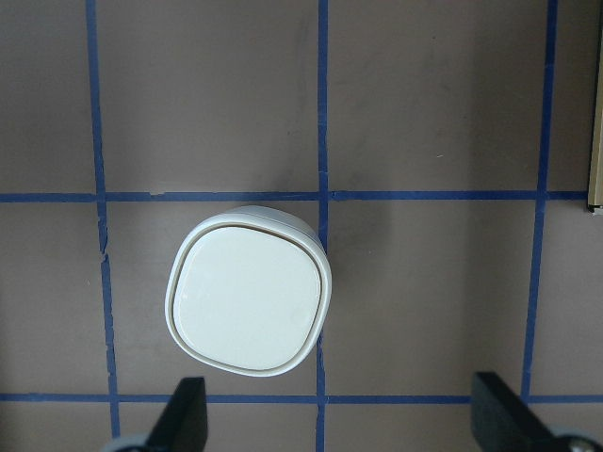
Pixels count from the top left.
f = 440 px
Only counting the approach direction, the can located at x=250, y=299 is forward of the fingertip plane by 7.6 inches.
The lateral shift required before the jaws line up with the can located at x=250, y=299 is 2.2 inches to the left.
